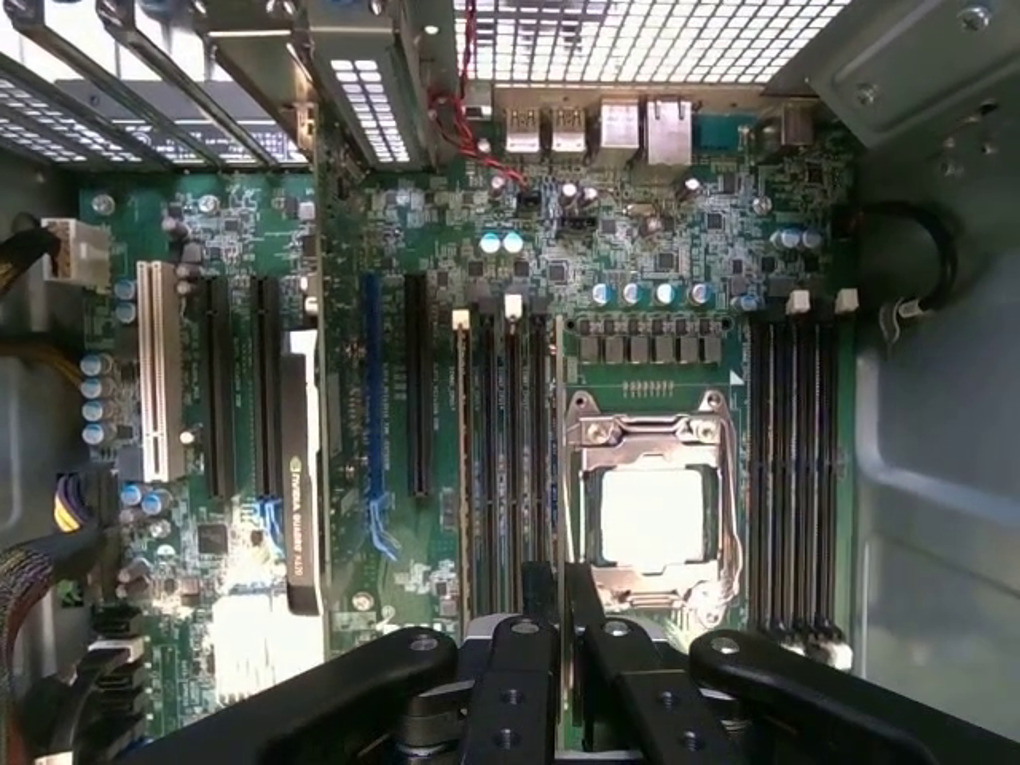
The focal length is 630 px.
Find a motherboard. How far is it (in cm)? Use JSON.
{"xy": [373, 397], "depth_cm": 25.4}
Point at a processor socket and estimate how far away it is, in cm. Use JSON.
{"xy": [657, 537], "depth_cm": 26.1}
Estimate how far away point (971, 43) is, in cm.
15.5
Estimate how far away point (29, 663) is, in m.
0.231
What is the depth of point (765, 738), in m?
0.094
